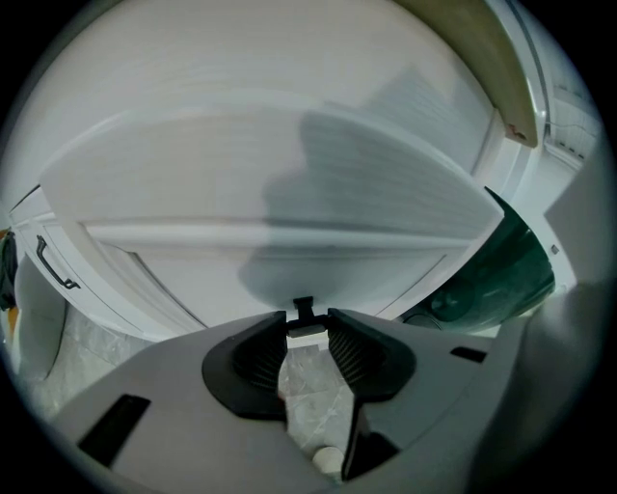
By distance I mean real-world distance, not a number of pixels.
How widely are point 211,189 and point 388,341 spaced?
91mm

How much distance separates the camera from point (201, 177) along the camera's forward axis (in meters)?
0.035

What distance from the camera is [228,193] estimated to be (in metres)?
0.042

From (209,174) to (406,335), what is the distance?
0.326ft

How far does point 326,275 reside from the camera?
93 mm

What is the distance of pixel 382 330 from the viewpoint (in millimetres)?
61

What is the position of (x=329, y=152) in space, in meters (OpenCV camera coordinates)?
(0.006, -0.027, 0.038)

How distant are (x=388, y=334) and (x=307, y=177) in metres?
0.076

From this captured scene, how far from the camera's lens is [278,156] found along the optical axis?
0.036 metres

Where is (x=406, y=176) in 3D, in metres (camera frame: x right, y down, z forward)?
(0.038, -0.026, 0.047)

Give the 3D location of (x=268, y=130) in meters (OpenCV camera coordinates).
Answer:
(-0.010, -0.028, 0.030)

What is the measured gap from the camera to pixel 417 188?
5.2cm

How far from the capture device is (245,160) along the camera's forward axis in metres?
0.035

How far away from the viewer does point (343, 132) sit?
1.32 inches

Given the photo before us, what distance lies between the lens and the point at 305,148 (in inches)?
1.40
